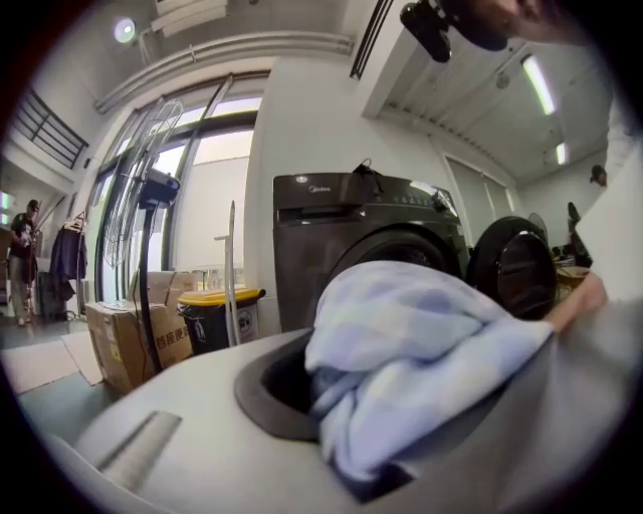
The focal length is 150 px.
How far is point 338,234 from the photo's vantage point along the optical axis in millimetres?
294

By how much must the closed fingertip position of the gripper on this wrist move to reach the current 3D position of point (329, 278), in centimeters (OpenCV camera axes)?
(0.1, -1.0, 17.7)

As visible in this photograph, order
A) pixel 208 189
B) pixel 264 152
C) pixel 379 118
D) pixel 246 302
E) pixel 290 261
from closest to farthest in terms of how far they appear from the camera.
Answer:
pixel 290 261, pixel 246 302, pixel 264 152, pixel 208 189, pixel 379 118

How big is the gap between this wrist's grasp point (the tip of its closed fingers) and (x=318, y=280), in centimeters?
17.2

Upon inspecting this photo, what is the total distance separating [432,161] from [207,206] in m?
2.623

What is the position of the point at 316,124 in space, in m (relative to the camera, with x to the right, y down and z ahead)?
(-0.073, -1.293, 1.213)

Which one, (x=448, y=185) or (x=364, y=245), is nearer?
(x=364, y=245)

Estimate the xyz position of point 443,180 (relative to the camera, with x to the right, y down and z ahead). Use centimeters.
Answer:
(147.3, -93.8, 146.7)

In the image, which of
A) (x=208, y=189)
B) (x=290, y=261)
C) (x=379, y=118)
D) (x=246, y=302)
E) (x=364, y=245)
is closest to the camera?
(x=290, y=261)

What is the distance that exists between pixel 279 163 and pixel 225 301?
1.086 m

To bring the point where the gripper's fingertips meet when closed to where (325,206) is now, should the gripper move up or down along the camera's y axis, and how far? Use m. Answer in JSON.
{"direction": "up", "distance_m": 0.155}

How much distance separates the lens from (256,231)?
3.213 feet

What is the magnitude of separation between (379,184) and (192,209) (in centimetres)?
170.9

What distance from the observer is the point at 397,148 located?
1.370 metres

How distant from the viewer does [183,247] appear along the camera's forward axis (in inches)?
44.41

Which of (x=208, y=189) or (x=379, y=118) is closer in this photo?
(x=208, y=189)

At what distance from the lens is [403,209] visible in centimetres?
32.9

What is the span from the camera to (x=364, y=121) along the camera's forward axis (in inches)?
52.87

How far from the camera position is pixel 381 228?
12.34 inches

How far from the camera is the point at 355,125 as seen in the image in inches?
51.33

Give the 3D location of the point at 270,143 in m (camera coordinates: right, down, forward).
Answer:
(-0.468, -0.988, 1.099)

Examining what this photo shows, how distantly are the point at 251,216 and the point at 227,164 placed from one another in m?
0.953

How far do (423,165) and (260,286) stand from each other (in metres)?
2.070

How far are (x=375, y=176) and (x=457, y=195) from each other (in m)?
2.028

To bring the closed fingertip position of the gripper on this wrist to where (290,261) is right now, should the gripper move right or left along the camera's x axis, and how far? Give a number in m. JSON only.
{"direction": "left", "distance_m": 0.071}

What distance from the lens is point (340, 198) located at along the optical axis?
307 millimetres

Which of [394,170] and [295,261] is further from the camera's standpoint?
[394,170]
